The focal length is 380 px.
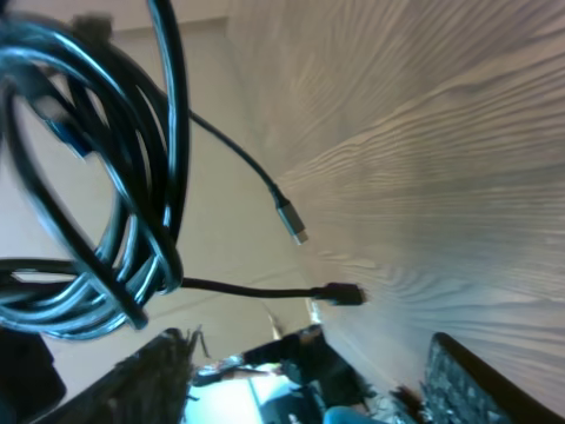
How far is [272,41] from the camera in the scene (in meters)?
0.617

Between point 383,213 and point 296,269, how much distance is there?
0.543 meters

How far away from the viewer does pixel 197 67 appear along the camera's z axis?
911 millimetres

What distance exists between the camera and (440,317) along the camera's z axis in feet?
1.243

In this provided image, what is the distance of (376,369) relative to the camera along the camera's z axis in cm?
62.8

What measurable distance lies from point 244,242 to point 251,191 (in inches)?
4.82

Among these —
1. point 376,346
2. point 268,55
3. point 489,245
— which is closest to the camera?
point 489,245

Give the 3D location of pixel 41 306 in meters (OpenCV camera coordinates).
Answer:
(-0.075, 0.030, 0.126)

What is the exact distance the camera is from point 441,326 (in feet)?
1.254

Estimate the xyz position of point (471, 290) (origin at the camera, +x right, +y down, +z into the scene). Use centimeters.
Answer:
(16.3, 6.8, 31.6)

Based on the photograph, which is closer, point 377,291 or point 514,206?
point 514,206

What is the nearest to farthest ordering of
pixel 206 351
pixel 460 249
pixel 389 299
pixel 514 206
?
pixel 514 206
pixel 460 249
pixel 389 299
pixel 206 351

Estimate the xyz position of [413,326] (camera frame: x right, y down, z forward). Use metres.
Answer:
(0.157, 0.138, 0.446)

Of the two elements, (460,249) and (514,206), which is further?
(460,249)

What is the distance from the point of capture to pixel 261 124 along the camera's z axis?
0.868 m

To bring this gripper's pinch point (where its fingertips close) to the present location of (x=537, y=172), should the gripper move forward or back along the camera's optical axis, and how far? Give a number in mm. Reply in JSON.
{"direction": "forward", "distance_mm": 124}

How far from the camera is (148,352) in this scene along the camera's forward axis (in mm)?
80

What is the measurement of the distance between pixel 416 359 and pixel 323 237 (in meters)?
0.275

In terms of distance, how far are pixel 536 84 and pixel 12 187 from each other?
0.918 meters

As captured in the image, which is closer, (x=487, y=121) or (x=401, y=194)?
(x=487, y=121)

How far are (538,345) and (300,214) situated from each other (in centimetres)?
55.8

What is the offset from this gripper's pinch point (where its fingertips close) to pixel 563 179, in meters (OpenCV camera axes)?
(0.152, -0.053, 0.109)

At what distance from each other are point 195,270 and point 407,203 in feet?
2.062

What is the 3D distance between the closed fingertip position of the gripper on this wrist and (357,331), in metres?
0.610

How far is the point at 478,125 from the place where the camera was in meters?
0.252

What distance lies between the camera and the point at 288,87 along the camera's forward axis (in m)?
0.610

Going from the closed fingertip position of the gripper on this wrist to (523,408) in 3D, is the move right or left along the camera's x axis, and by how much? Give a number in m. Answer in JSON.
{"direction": "right", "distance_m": 0.029}
